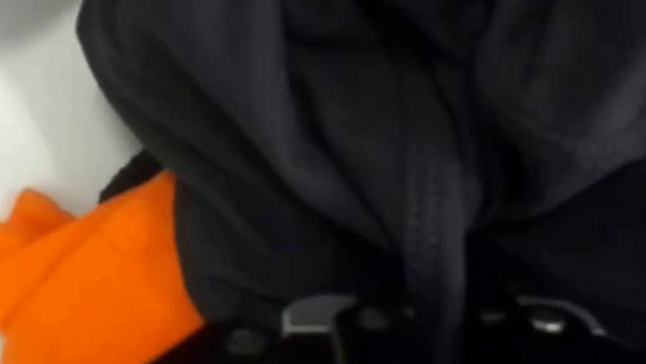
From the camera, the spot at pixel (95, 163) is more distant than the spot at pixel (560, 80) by 8 centimeters.
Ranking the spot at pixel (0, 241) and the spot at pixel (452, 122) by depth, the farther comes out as the spot at pixel (0, 241).
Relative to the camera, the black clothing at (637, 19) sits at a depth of 12 centimeters.
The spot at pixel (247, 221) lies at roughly 15 centimeters from the camera.
